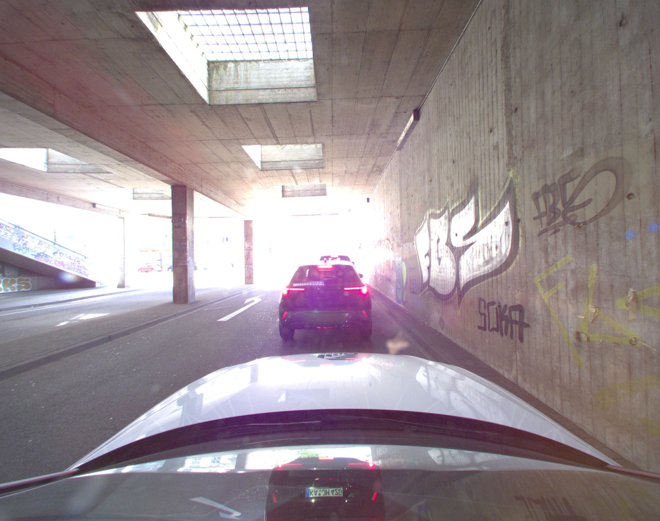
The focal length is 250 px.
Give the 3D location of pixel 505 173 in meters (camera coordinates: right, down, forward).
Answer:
(2.02, -0.99, 2.92)

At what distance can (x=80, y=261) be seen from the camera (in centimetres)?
1466

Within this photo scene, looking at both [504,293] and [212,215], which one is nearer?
[504,293]

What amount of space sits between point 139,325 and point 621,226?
7675 millimetres

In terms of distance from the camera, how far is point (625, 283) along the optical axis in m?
1.74

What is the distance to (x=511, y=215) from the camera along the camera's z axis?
281cm

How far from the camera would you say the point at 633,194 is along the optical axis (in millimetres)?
1683

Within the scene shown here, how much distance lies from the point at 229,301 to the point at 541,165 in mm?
9567

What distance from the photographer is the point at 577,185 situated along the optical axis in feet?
6.72

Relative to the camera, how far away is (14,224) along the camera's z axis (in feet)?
38.2

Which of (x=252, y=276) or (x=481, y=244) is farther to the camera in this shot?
(x=252, y=276)

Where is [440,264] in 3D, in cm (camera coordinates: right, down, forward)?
(203, 10, 473)

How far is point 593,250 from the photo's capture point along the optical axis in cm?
195

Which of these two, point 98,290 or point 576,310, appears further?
point 98,290

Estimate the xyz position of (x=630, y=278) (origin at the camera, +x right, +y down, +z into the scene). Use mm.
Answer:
(2044, 132, 1703)

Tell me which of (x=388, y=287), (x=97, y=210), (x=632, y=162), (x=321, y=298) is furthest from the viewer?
(x=97, y=210)

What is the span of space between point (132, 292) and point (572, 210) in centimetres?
1852

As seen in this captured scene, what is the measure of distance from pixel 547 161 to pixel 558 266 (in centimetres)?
99

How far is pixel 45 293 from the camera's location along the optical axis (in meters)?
12.9

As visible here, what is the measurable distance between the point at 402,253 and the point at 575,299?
517 centimetres

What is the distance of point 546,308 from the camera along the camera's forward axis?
2.38 m

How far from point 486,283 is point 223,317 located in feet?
20.4

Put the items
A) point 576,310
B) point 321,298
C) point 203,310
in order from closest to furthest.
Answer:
point 576,310 → point 321,298 → point 203,310
